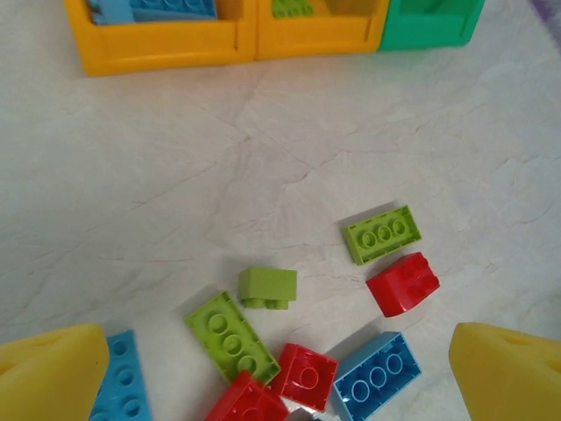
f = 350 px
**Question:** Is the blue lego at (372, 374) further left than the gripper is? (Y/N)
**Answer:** N

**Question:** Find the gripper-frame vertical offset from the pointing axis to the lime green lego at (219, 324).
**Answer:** down: 3.5 inches

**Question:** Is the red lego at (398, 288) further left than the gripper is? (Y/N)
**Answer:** N

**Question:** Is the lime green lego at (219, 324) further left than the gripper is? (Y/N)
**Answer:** Y

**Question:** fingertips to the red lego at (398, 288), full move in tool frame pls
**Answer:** right: 3.6 inches, down: 3.7 inches, forward: 5.5 inches

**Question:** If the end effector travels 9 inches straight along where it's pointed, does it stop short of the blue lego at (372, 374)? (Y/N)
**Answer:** N

